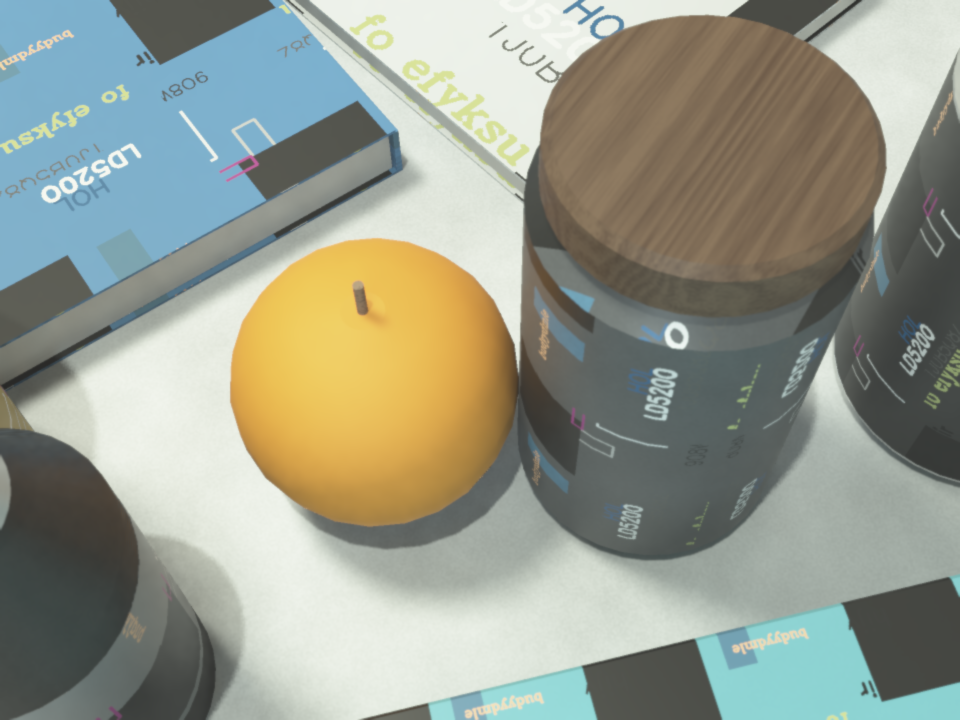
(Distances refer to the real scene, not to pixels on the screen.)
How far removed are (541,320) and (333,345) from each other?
51 mm

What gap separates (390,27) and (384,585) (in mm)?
181

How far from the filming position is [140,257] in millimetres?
332

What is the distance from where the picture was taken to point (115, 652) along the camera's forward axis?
0.226 meters

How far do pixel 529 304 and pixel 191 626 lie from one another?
107 millimetres

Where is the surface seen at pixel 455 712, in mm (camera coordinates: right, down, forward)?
(-5, 67, 231)

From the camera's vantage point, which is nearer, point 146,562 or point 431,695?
point 146,562

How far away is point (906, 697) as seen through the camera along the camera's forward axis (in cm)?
23.1

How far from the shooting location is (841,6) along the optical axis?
1.300 feet

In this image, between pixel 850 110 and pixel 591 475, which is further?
pixel 591 475

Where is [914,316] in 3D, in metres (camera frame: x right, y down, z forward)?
(0.099, -0.010, 0.277)

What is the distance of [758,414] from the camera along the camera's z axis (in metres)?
0.242

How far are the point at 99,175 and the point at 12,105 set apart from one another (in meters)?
0.040

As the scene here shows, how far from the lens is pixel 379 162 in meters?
0.363

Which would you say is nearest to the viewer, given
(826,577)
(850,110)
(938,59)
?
(850,110)

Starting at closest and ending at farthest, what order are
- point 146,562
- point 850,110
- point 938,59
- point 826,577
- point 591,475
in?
1. point 850,110
2. point 146,562
3. point 591,475
4. point 826,577
5. point 938,59

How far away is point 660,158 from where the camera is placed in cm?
21.1

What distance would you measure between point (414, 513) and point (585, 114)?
0.109 metres

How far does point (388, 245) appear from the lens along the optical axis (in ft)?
0.934

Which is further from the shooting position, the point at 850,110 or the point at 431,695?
the point at 431,695

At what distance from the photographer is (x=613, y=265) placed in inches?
8.15

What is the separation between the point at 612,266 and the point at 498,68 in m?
0.184

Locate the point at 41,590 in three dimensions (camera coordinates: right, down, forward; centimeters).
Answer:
(-7.4, 3.9, 20.5)
